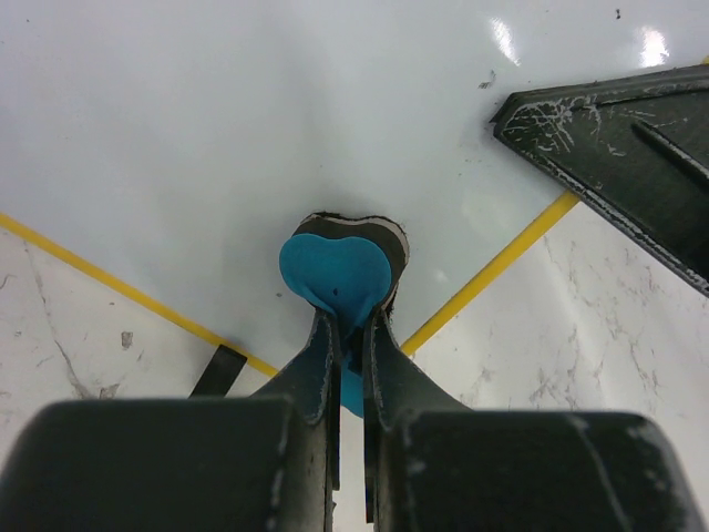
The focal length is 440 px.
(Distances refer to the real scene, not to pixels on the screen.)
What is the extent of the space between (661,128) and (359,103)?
0.287 ft

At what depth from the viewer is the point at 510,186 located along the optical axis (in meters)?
0.147

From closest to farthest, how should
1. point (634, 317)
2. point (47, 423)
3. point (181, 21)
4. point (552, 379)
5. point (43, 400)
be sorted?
1. point (47, 423)
2. point (181, 21)
3. point (43, 400)
4. point (552, 379)
5. point (634, 317)

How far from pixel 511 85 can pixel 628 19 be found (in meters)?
0.033

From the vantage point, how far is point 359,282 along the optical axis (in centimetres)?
12.7

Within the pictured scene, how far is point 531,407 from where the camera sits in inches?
11.23

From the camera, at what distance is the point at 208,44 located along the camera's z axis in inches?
5.51

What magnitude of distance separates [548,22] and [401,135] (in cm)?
5.2

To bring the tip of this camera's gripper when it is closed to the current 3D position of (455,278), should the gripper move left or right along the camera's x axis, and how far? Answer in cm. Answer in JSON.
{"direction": "right", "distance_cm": 3.6}

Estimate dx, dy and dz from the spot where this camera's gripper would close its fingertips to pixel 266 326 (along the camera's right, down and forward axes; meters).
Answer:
(-0.042, 0.008, 0.050)

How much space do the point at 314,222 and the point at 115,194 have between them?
0.092 meters

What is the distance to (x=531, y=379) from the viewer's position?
292 millimetres

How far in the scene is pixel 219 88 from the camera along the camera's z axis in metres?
0.145

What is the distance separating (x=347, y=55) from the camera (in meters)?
0.134

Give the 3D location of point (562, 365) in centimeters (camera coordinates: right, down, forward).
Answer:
(14.4, 6.9, 30.8)

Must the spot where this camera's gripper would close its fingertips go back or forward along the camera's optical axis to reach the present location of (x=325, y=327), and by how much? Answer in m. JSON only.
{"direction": "back", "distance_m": 0.020}

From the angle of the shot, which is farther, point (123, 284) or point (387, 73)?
point (123, 284)

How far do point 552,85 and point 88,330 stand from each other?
0.672 ft

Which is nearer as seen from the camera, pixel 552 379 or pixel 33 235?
pixel 33 235

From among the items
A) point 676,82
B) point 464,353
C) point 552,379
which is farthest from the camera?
point 552,379

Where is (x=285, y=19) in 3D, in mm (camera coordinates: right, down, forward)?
(-23, -76, 132)

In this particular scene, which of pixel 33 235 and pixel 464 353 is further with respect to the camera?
pixel 464 353

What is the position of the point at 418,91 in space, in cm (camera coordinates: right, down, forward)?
(1.8, -5.5, 13.6)

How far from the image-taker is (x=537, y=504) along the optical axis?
0.103 ft

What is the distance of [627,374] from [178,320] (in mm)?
328

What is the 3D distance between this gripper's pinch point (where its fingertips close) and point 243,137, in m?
0.076

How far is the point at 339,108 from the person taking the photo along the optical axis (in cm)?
14.0
